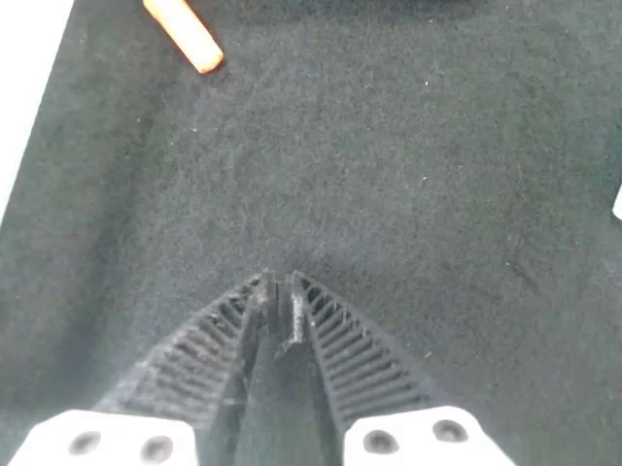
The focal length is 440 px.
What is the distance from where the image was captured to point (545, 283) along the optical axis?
6.35 inches

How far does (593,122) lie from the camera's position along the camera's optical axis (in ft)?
0.55

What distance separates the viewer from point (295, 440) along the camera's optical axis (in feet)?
0.47

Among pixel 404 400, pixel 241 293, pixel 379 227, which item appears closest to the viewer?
pixel 404 400

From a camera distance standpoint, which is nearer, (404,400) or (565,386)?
(404,400)

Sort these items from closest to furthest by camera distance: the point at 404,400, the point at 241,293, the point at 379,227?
the point at 404,400 < the point at 241,293 < the point at 379,227

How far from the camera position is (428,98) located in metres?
0.17

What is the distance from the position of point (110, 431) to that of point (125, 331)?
0.249ft

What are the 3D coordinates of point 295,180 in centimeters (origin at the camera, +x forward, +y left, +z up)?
(16.1, 0.3, 1.8)

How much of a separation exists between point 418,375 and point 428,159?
0.10 m

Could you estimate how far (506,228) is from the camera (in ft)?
0.54

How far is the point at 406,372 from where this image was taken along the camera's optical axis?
91mm

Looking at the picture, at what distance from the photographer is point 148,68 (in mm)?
155

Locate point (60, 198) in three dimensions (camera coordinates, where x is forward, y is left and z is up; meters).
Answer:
(0.146, 0.080, 0.010)

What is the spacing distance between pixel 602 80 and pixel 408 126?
7.7cm

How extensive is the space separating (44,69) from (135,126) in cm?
3.4

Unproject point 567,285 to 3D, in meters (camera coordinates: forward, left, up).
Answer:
(0.162, -0.096, -0.021)

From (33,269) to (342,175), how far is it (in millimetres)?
108

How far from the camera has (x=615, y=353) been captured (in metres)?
0.16

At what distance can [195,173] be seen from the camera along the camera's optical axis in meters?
0.16

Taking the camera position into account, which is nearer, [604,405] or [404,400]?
[404,400]

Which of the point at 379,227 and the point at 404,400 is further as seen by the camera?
the point at 379,227

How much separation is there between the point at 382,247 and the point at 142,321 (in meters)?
0.09
